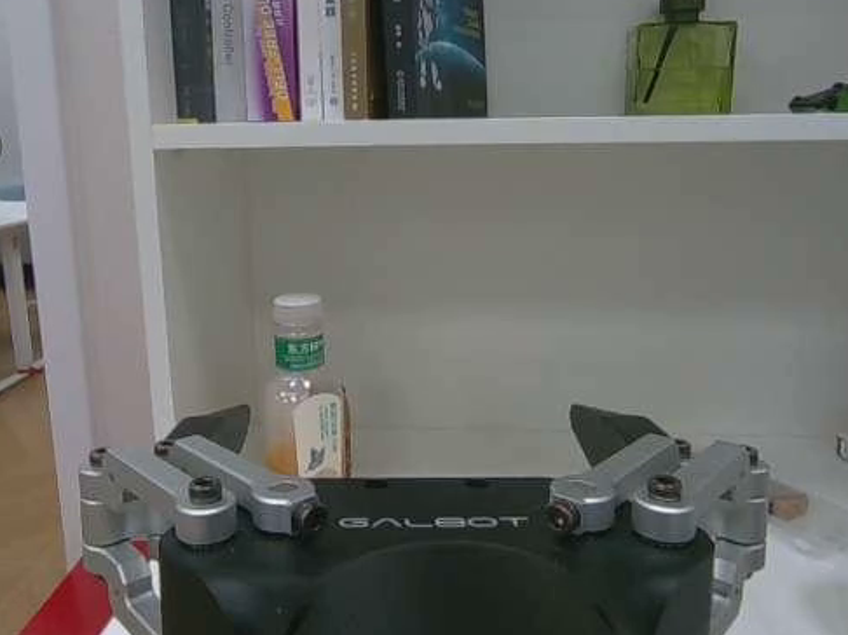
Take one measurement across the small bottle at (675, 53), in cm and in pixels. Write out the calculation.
True size ≈ 9.6 cm
Edge pixels: (631, 51), (736, 56)
Size in pixels = √((736 − 631)² + (56 − 51)²) = 105 px
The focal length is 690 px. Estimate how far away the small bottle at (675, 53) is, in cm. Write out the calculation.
Distance = focal length × true size / size in pixels = 690 × 9.6 / 105 = 63.1 cm
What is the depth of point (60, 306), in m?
0.80
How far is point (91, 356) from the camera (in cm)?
81.8
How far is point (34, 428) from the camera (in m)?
2.61
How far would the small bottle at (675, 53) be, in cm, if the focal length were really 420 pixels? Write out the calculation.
Distance = focal length × true size / size in pixels = 420 × 9.6 / 105 = 38.4 cm
